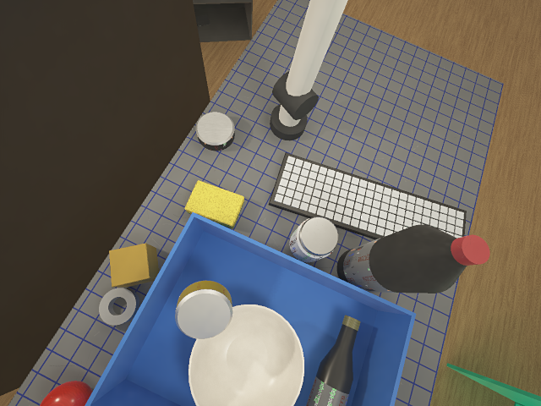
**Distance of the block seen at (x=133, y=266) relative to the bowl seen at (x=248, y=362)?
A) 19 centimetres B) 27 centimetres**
B) 27 centimetres

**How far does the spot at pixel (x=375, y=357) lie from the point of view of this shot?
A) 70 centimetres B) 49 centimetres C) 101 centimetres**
B) 49 centimetres

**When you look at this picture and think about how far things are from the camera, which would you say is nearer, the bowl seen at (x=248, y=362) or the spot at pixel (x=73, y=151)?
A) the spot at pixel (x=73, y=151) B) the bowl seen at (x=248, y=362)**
B) the bowl seen at (x=248, y=362)

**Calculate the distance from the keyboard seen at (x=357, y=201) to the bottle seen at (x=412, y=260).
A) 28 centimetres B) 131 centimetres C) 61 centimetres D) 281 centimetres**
A) 28 centimetres

